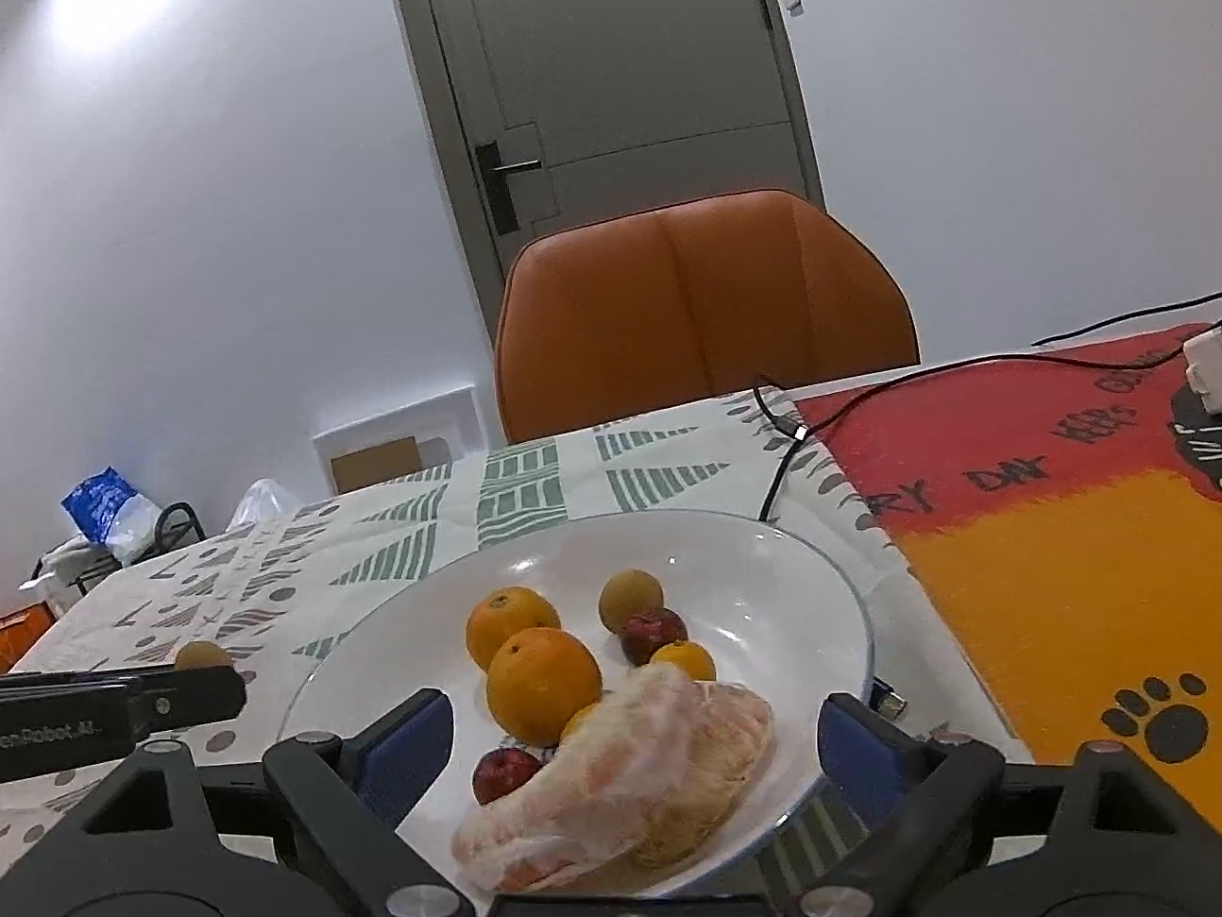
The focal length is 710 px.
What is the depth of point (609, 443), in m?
0.50
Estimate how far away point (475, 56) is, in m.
1.34
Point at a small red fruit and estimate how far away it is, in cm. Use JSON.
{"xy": [504, 772], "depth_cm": 20.4}
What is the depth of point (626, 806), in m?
0.17
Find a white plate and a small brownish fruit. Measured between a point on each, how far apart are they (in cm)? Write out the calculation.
White plate: pixel (777, 614), depth ≈ 24.3 cm
Small brownish fruit: pixel (630, 592), depth ≈ 27.3 cm
Offset in the image plane ≈ 5.2 cm
Depth offset = 27.3 − 24.3 = 3.0 cm
Straight-line distance = √(offset in the image plane² + depth offset²) = √(5.2² + 3.0²) = 6.0 cm
